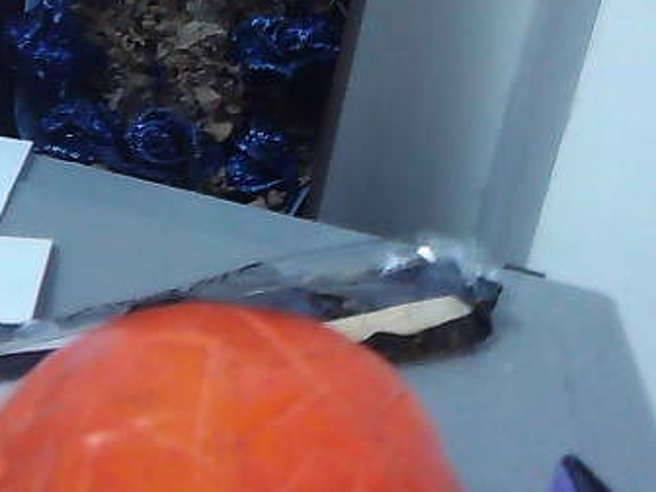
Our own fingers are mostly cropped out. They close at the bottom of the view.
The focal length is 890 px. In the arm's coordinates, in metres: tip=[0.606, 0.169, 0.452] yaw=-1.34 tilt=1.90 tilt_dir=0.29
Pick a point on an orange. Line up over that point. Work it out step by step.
Orange: at (207, 451)
Where the gripper would land: (209, 484)
Gap right in the image ~ -0.001 m
Gap up in the image ~ 0.004 m
Image right, in the arm's axes = (cos(yaw), sin(yaw)) = (cos(-1.34), sin(-1.34)) = (0.229, -0.973)
Image up, in the arm's axes = (-sin(yaw), cos(yaw)) = (0.973, 0.229)
Move = gap right * image right + gap up * image up = -0.001 * (0.229, -0.973) + 0.004 * (0.973, 0.229) = (0.004, 0.002) m
Target = tip + move = (0.606, 0.169) + (0.004, 0.002) = (0.610, 0.171) m
Length of the move = sqrt(0.004**2 + 0.002**2) = 0.004 m
Lined up to begin with (within 0.02 m)? 0.004 < 0.02, so yes
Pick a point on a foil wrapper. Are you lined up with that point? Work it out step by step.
Foil wrapper: at (328, 297)
Where the gripper would land: (209, 484)
Gap right in the image ~ 0.023 m
Gap up in the image ~ 0.154 m
Image right, in the arm's axes = (cos(yaw), sin(yaw)) = (cos(-1.34), sin(-1.34)) = (0.229, -0.973)
Image up, in the arm's axes = (-sin(yaw), cos(yaw)) = (0.973, 0.229)
Move = gap right * image right + gap up * image up = 0.023 * (0.229, -0.973) + 0.154 * (0.973, 0.229) = (0.155, 0.013) m
Target = tip + move = (0.606, 0.169) + (0.155, 0.013) = (0.761, 0.182) m
Length of the move = sqrt(0.155**2 + 0.013**2) = 0.156 m
Lined up (within 0.02 m)? 0.156 >= 0.02, so no
